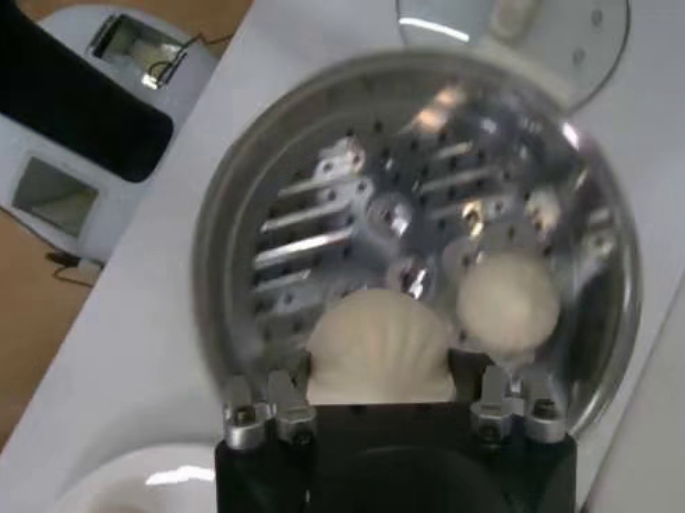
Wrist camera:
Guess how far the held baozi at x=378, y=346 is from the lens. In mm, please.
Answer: 231 mm
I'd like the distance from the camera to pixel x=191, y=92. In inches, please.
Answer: 43.4 in
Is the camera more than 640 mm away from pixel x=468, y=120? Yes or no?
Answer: no
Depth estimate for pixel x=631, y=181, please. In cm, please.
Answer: 52.6 cm
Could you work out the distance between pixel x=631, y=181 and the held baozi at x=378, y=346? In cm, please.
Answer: 45.9 cm
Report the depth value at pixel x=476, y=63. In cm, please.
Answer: 30.9 cm
